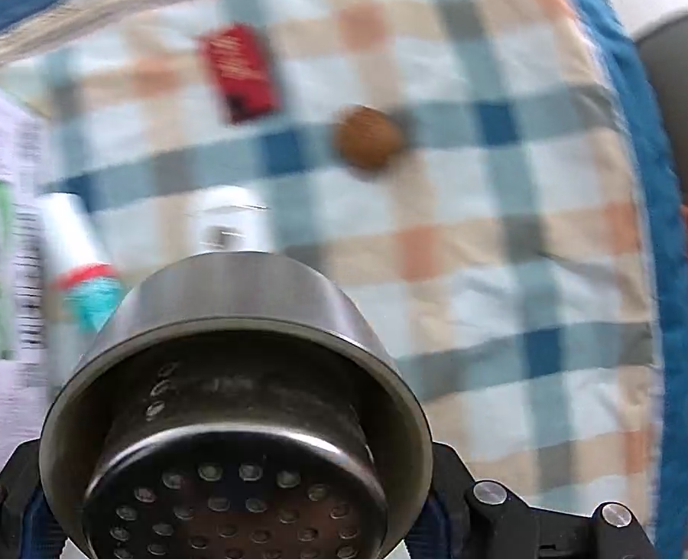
What's the camera depth reading for the white tube at (78, 252)?
Answer:
From where the picture was taken, the white tube at (78, 252) is about 10.0 inches away.
What's the camera depth reading for the point at (93, 215)?
Answer:
From where the picture was taken, the point at (93, 215) is about 10.6 inches away.
What's the camera depth reading for the steel strainer cup at (238, 436)?
Answer:
From where the picture was taken, the steel strainer cup at (238, 436) is about 2.4 inches away.
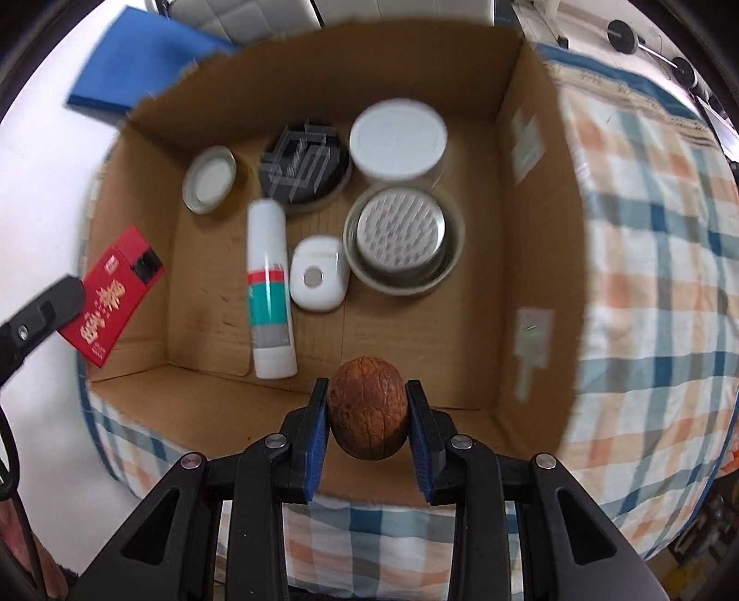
What's the camera depth reading for the black patterned lid at (303, 162)?
Answer:
From where the picture was taken, the black patterned lid at (303, 162) is about 7.1 inches away.
What's the camera depth reading for the point at (269, 199)?
Answer:
From where the picture was taken, the point at (269, 199) is about 7.4 inches away.
What's the camera depth reading for the small white case at (319, 278)?
Answer:
From where the picture was taken, the small white case at (319, 278) is about 7.4 inches away.
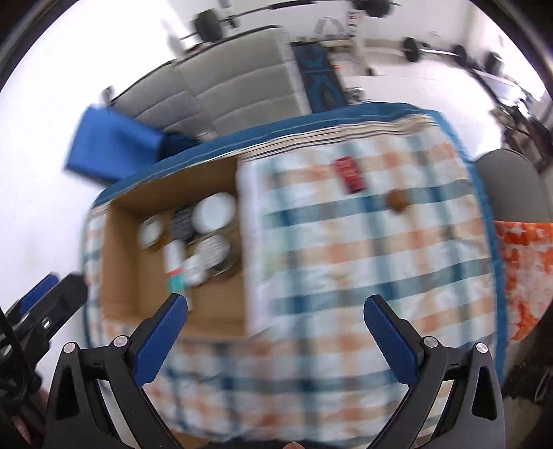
What's the camera depth reading for the red box at (350, 174)?
Answer:
From where the picture was taken, the red box at (350, 174) is about 13.4 inches away.
What's the camera depth reading for the point at (387, 132)?
Answer:
From where the picture was taken, the point at (387, 132) is about 13.0 inches away.
What's the camera depth reading for the point at (203, 411)?
Answer:
From where the picture was taken, the point at (203, 411) is about 11.7 inches away.
